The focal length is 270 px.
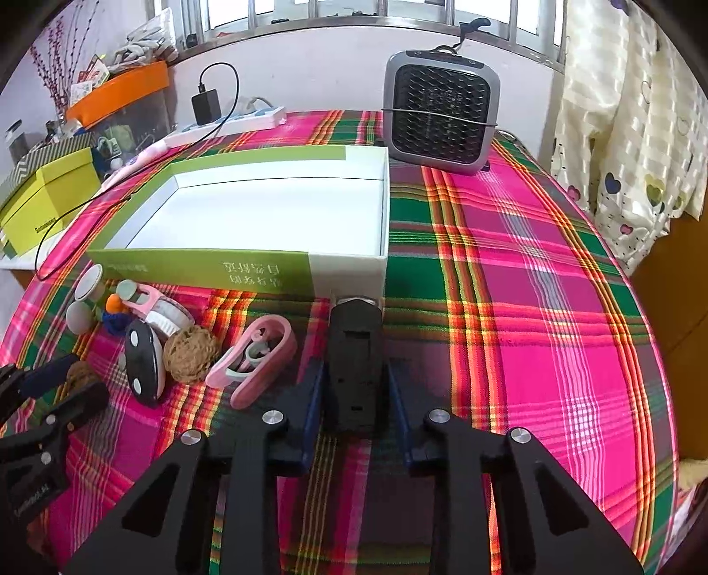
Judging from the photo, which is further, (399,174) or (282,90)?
(282,90)

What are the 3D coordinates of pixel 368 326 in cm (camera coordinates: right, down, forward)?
(0.7, 1.3, 11.9)

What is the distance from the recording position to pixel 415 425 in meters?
0.08

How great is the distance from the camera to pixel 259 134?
35.5 cm

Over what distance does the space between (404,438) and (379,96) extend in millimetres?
599

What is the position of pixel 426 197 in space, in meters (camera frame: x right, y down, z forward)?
(0.065, -0.087, 0.224)

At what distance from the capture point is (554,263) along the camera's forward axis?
173 millimetres

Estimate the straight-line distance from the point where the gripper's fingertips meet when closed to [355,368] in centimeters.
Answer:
2.1

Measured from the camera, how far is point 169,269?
0.480 feet

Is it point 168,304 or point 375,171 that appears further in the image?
point 375,171

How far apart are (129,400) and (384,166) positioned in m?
0.25

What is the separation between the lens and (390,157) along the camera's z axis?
26.9cm

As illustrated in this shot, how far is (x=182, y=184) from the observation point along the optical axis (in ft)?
0.81

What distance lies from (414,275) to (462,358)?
60 mm

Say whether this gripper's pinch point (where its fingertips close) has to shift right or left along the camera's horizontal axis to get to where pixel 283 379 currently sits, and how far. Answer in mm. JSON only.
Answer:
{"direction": "left", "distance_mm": 34}

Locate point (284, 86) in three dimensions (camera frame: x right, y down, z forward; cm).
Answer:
(-14.7, -45.3, 44.7)

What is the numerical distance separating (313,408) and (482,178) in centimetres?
28.9

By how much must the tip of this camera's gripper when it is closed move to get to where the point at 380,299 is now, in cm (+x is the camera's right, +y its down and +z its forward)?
(1.4, -3.5, 1.8)

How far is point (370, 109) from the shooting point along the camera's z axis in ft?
1.57

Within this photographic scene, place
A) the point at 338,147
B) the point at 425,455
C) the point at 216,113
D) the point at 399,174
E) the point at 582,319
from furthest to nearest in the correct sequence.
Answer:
the point at 216,113
the point at 399,174
the point at 338,147
the point at 582,319
the point at 425,455

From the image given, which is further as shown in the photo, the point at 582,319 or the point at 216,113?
the point at 216,113

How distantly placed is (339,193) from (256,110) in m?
0.35

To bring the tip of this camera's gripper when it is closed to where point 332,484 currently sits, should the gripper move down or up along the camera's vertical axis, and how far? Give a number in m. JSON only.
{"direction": "down", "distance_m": 0.042}

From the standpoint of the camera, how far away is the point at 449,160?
0.783 feet

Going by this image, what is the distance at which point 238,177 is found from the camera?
0.24m

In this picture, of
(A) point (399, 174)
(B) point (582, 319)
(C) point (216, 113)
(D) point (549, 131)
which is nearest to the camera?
(B) point (582, 319)

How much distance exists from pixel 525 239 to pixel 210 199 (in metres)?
0.29
